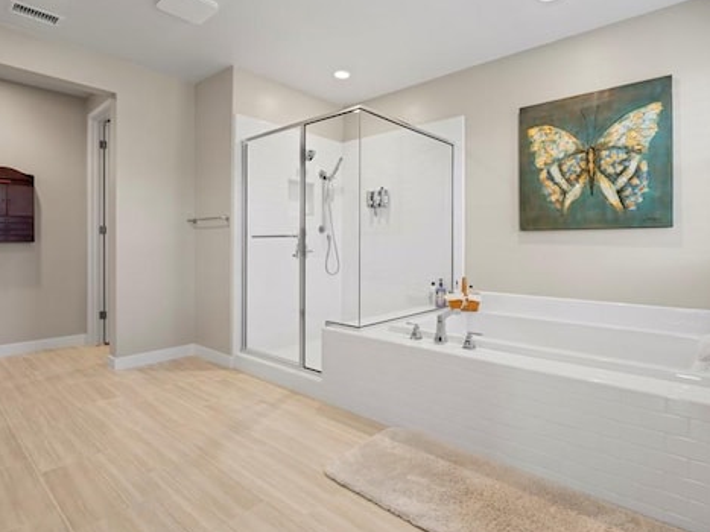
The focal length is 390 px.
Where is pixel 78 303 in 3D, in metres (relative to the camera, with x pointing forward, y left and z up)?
(4.18, 2.79, -0.36)

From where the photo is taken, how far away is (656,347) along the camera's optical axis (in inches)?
90.6

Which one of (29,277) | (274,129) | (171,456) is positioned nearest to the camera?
(171,456)

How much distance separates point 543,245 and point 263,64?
8.83ft

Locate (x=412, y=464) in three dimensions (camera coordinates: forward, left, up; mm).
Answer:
(1847, -272, -901)

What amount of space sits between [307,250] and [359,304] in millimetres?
715

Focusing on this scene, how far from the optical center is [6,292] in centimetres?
377

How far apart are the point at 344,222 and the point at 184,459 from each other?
1878 mm

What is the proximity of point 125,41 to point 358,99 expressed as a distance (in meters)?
2.04

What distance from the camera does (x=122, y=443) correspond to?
2162 millimetres

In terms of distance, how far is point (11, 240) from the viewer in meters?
3.73

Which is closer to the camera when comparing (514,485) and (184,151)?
(514,485)

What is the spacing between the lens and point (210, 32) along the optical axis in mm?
2756

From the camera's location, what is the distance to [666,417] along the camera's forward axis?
1431 mm

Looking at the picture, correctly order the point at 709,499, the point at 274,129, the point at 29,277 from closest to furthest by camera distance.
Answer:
1. the point at 709,499
2. the point at 274,129
3. the point at 29,277

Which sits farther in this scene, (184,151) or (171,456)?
(184,151)

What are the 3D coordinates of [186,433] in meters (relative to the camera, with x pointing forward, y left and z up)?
(2.25, 0.91, -0.90)

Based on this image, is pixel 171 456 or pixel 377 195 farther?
pixel 377 195

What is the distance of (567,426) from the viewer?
166 centimetres

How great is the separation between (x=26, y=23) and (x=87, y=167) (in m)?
1.63

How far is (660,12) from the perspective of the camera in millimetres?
2273

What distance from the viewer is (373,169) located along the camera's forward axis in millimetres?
3071

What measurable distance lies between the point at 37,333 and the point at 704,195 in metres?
5.45
